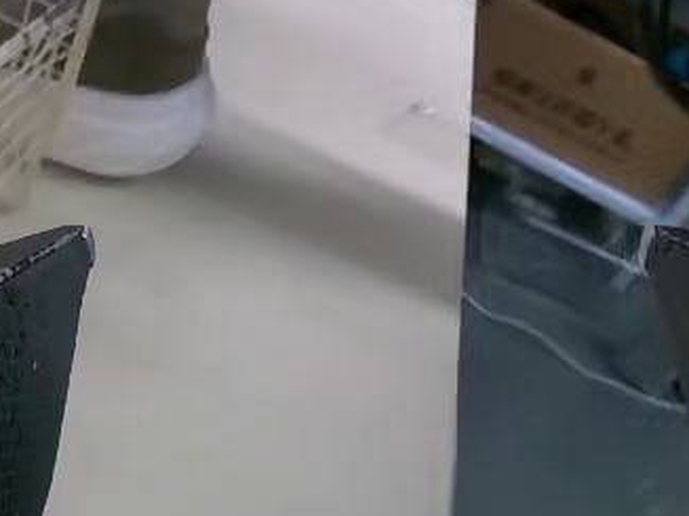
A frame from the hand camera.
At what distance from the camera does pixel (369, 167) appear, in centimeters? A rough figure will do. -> 45 cm.
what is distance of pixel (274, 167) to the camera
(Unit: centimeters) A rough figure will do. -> 41 cm.
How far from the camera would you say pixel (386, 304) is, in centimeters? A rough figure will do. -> 37 cm.
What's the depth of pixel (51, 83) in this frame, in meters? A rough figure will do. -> 0.28 m.
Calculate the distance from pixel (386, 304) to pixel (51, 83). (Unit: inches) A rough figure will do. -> 7 in.
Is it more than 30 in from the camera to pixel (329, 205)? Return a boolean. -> False
